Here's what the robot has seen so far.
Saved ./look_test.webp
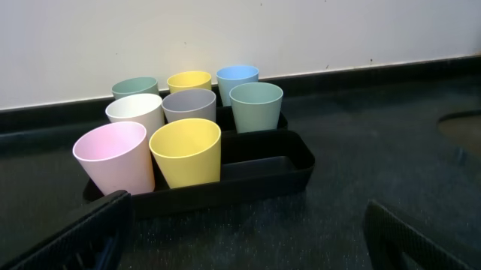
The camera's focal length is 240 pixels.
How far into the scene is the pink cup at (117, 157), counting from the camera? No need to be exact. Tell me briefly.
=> Roughly 23 centimetres from the viewpoint.
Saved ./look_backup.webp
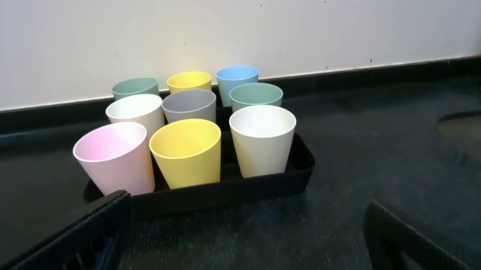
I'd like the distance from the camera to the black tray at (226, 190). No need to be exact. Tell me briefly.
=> Roughly 27 centimetres from the viewpoint.
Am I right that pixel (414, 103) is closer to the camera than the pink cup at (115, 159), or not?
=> No
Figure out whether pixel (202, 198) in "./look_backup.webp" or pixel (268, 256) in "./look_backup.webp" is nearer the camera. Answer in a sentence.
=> Pixel (268, 256) in "./look_backup.webp" sits closer.
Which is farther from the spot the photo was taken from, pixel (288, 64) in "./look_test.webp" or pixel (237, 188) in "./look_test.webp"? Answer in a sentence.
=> I think pixel (288, 64) in "./look_test.webp".
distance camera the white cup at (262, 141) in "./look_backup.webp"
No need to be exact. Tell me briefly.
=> About 25 centimetres from the camera.
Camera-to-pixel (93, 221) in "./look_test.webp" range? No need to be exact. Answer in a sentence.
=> Pixel (93, 221) in "./look_test.webp" sits about 8 centimetres away.
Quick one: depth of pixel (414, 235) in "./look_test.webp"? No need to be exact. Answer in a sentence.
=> I'd say 7 centimetres.
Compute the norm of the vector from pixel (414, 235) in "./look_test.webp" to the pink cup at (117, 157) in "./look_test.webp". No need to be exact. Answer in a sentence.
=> That's roughly 23 centimetres.
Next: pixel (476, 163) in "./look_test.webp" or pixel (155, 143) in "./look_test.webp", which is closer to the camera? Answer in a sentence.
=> Pixel (155, 143) in "./look_test.webp" is in front.
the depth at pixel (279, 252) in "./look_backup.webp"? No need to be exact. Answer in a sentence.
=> I'd say 23 centimetres.
